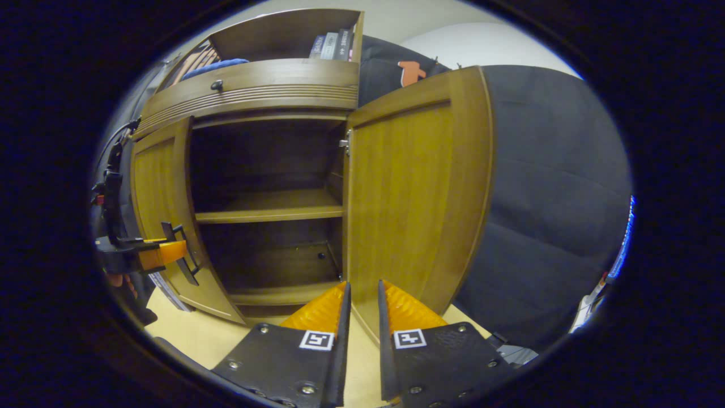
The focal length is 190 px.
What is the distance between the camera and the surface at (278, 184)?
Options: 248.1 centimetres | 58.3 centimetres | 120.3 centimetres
58.3 centimetres
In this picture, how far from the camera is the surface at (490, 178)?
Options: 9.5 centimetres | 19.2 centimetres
9.5 centimetres
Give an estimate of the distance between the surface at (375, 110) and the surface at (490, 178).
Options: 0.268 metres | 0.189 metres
0.189 metres
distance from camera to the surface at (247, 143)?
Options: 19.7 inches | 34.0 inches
19.7 inches
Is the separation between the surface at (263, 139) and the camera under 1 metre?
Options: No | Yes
Yes
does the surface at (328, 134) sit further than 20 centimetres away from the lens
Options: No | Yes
Yes
